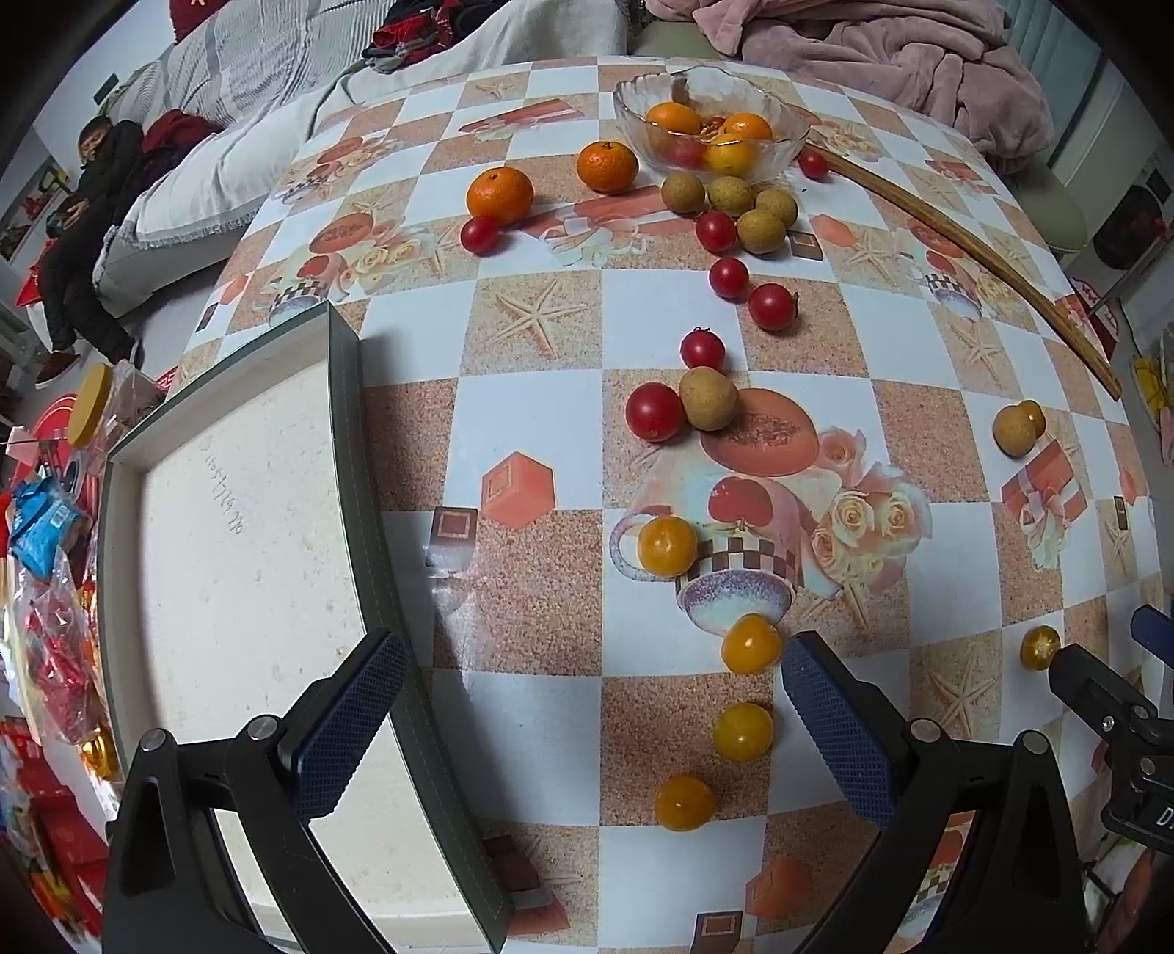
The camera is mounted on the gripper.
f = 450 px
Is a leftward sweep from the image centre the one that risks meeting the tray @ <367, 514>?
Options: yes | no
yes
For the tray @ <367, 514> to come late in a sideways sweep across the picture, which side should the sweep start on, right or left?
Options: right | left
right
